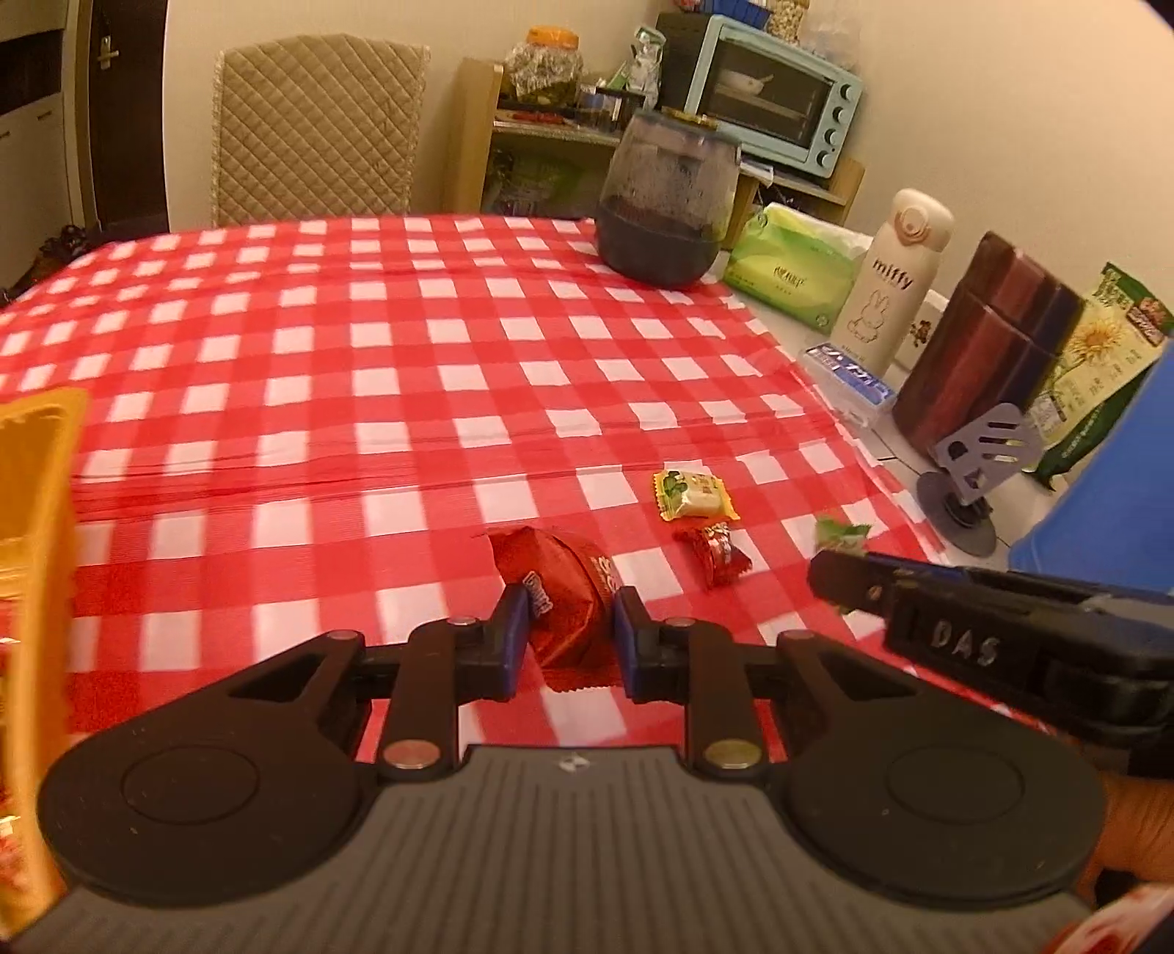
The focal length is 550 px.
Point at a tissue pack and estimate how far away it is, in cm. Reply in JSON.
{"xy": [797, 265], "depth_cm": 52.6}
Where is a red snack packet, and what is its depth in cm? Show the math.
Position in the image: (562, 595)
Endpoints: (539, 527), (606, 687)
Apparent span = √((606 - 539)² + (687 - 527)²) = 173 px
True span ≈ 4.8 cm
Distance = focal length · true span / apparent span = 550 · 4.8 / 173 = 15.3 cm
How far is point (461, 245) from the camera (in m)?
0.500
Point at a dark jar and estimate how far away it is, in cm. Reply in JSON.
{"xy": [665, 199], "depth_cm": 45.2}
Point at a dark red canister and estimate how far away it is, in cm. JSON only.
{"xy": [984, 346], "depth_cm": 34.4}
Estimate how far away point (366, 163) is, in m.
0.934
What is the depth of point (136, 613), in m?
0.179
